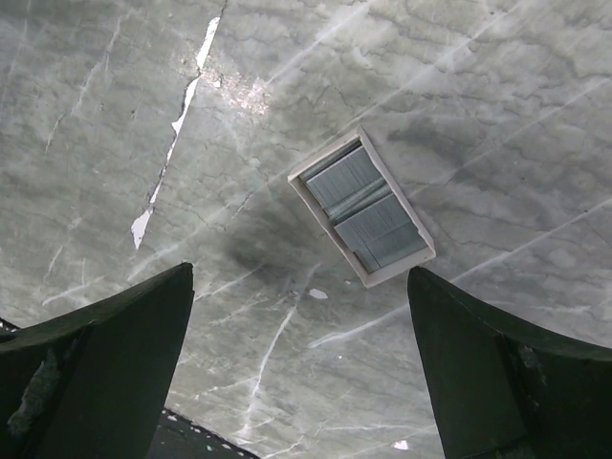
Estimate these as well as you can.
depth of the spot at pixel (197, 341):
0.200 m
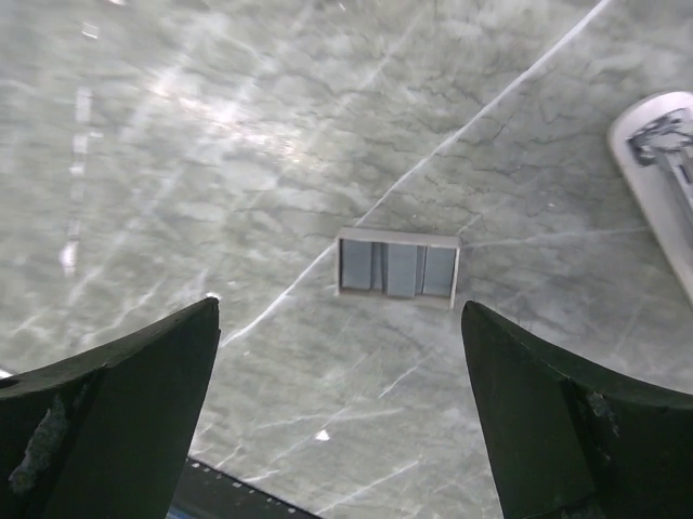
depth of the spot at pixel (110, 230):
0.225 m
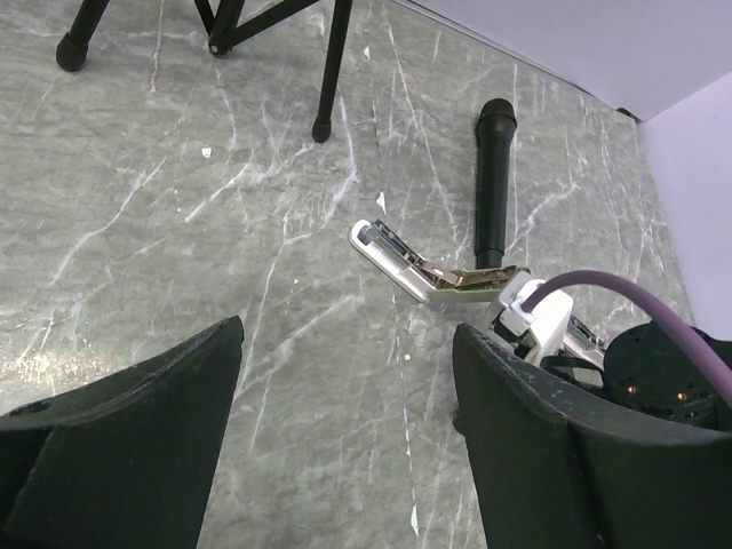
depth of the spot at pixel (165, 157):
0.367 m
